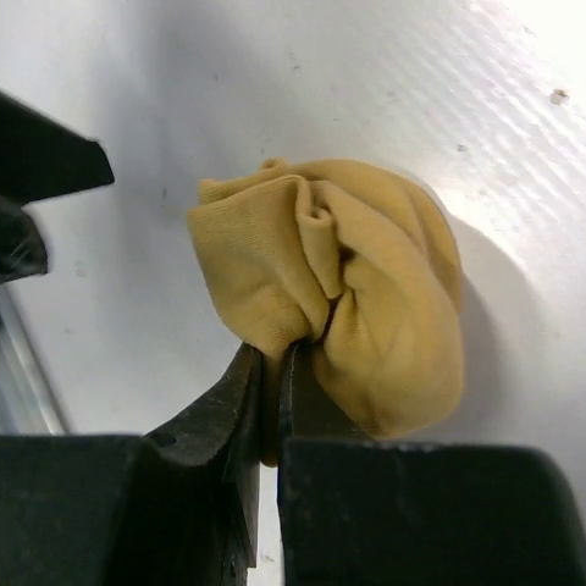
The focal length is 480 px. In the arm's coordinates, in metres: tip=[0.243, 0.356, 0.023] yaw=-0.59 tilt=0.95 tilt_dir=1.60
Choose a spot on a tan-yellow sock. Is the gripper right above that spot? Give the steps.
Tan-yellow sock: at (347, 281)
Where the gripper would land: (299, 343)
Gap right in the picture: about 0.031 m
Gap up in the picture: about 0.026 m
Picture right, in the arm's axes = (cos(yaw), sin(yaw)) = (cos(-0.59), sin(-0.59)) = (0.831, -0.556)
Picture up, in the arm's axes = (-sin(yaw), cos(yaw)) = (0.556, 0.831)
Move = gap right * picture right + gap up * picture up = 0.031 * (0.831, -0.556) + 0.026 * (0.556, 0.831) = (0.040, 0.004) m
Target = tip + move = (0.243, 0.356) + (0.040, 0.004) = (0.283, 0.360) m
Distance to move = sqrt(0.040^2 + 0.004^2) = 0.040 m
Lined up (within 0.02 m)? 0.040 >= 0.02, so no
